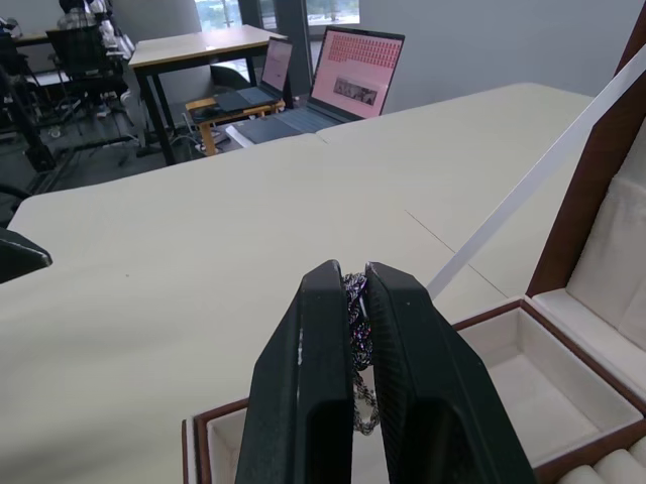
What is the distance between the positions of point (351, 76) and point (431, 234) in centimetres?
75.4

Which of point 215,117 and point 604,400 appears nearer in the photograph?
point 604,400

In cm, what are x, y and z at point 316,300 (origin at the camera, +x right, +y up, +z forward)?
(-0.1, -1.2, 7.5)

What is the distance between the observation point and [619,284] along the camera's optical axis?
0.563ft

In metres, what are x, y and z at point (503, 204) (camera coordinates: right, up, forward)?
(0.072, 0.014, 0.155)

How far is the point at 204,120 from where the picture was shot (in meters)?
1.501

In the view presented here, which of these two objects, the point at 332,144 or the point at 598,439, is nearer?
the point at 598,439

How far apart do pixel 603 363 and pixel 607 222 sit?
0.202ft

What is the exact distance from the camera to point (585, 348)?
165mm

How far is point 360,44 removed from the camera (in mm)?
952

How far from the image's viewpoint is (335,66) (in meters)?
1.029

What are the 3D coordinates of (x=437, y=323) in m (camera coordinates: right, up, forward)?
(0.021, -0.015, 0.071)

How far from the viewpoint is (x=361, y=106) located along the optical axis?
947 millimetres

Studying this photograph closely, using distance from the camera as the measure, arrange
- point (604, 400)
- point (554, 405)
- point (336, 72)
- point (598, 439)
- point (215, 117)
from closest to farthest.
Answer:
point (598, 439), point (604, 400), point (554, 405), point (336, 72), point (215, 117)

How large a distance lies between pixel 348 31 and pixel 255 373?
1.073 m

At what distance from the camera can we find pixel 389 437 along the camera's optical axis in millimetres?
70

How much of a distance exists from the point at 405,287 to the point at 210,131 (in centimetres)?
159.6

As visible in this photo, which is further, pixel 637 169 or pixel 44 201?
pixel 44 201

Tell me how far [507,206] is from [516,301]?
61 mm

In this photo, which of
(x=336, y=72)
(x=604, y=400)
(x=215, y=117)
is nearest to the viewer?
(x=604, y=400)

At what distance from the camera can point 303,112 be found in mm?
1113

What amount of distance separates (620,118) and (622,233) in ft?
0.159

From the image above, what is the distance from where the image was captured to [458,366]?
0.065 metres
